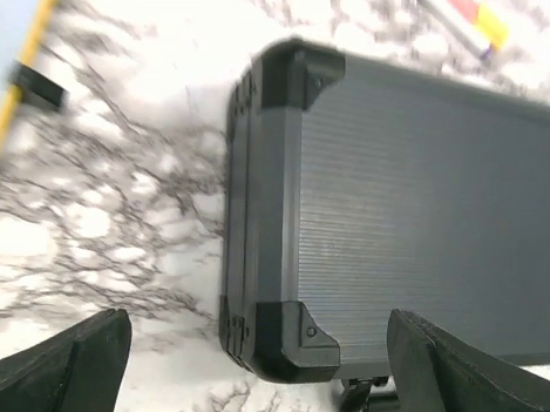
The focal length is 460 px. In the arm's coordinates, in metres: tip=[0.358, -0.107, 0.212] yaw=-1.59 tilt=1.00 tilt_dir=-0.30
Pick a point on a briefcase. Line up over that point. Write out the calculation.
Briefcase: pixel (427, 198)
Where the gripper would land: (160, 306)
Error right in the picture ≈ 0.159 m
Error up in the picture ≈ 0.072 m
Picture right, in the arm's axes = (cos(yaw), sin(yaw)) = (cos(-1.59), sin(-1.59)) = (-0.019, -1.000)
Picture up, in the arm's axes = (-sin(yaw), cos(yaw)) = (1.000, -0.019)
Move = error right × picture right + error up × picture up = 0.159 × (-0.019, -1.000) + 0.072 × (1.000, -0.019) = (0.069, -0.160) m
Target = tip + move = (0.358, -0.107) + (0.069, -0.160) = (0.427, -0.267) m
Length of the move = √(0.069² + (-0.160)²) = 0.174 m
Lined up already (within 0.02 m)? 0.174 ≥ 0.02, so no
